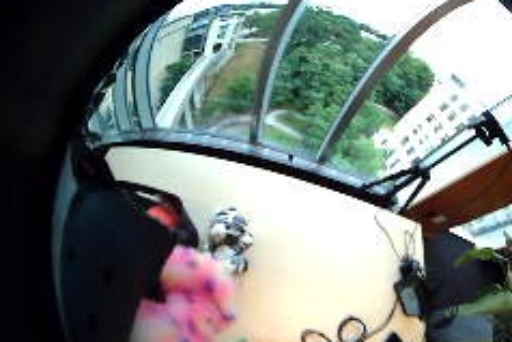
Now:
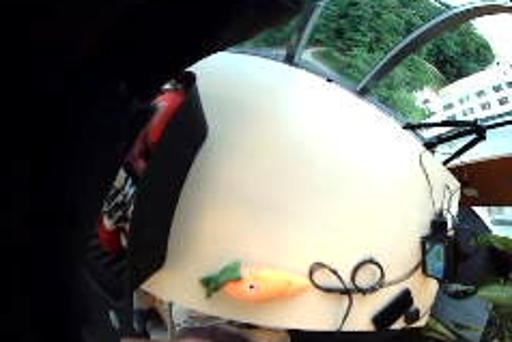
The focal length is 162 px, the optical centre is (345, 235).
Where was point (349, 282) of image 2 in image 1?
[337, 340]
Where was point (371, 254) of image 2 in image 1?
[350, 313]
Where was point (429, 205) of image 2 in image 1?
[393, 255]
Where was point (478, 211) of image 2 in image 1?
[456, 231]
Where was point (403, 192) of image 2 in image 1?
[366, 253]
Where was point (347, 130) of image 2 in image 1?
[308, 216]
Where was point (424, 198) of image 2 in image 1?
[388, 251]
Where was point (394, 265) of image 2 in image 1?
[373, 316]
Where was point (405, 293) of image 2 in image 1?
[391, 337]
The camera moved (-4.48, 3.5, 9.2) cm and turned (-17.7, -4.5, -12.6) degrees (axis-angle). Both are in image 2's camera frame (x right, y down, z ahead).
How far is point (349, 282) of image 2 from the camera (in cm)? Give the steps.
Match in image 1: (337, 340)
Lens distortion: too large to triangulate
Depth by eye ≈ 38.2 cm
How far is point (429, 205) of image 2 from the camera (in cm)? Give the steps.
Match in image 1: (393, 255)
Lens distortion: too large to triangulate
Depth by eye ≈ 47.5 cm
